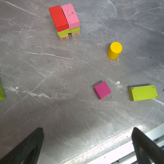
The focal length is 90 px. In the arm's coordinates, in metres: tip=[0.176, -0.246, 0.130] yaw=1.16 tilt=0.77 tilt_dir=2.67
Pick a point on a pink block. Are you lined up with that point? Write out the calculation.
Pink block: pixel (70, 15)
Spot straight below the gripper: (83, 121)
Offset right in the picture ≈ -0.036 m
Offset up in the picture ≈ 0.233 m
Picture right, in the arm's axes = (cos(yaw), sin(yaw)) = (cos(1.16), sin(1.16)) = (0.399, 0.917)
Picture up, in the arm's axes = (-sin(yaw), cos(yaw)) = (-0.917, 0.399)
Move = offset right × picture right + offset up × picture up = -0.036 × (0.399, 0.917) + 0.233 × (-0.917, 0.399) = (-0.228, 0.060) m
New position = tip + move = (0.176, -0.246) + (-0.228, 0.060) = (-0.052, -0.186) m
Distance to move = √((-0.228)² + 0.060²) = 0.236 m
Lined up (within 0.02 m)? 0.236 ≥ 0.02, so no
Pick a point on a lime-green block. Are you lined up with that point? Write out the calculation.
Lime-green block: pixel (69, 31)
Spot straight below the gripper: (83, 121)
Offset right in the picture ≈ -0.040 m
Offset up in the picture ≈ 0.209 m
Picture right, in the arm's axes = (cos(yaw), sin(yaw)) = (cos(1.16), sin(1.16)) = (0.399, 0.917)
Picture up, in the arm's axes = (-sin(yaw), cos(yaw)) = (-0.917, 0.399)
Move = offset right × picture right + offset up × picture up = -0.040 × (0.399, 0.917) + 0.209 × (-0.917, 0.399) = (-0.208, 0.047) m
New position = tip + move = (0.176, -0.246) + (-0.208, 0.047) = (-0.032, -0.199) m
Distance to move = √((-0.208)² + 0.047²) = 0.213 m
Lined up (within 0.02 m)? 0.213 ≥ 0.02, so no
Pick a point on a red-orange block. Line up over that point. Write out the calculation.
Red-orange block: pixel (58, 17)
Spot straight below the gripper: (83, 121)
Offset right in the picture ≈ -0.065 m
Offset up in the picture ≈ 0.225 m
Picture right, in the arm's axes = (cos(yaw), sin(yaw)) = (cos(1.16), sin(1.16)) = (0.399, 0.917)
Picture up, in the arm's axes = (-sin(yaw), cos(yaw)) = (-0.917, 0.399)
Move = offset right × picture right + offset up × picture up = -0.065 × (0.399, 0.917) + 0.225 × (-0.917, 0.399) = (-0.232, 0.030) m
New position = tip + move = (0.176, -0.246) + (-0.232, 0.030) = (-0.056, -0.216) m
Distance to move = √((-0.232)² + 0.030²) = 0.234 m
Lined up already (within 0.02 m)? 0.234 ≥ 0.02, so no
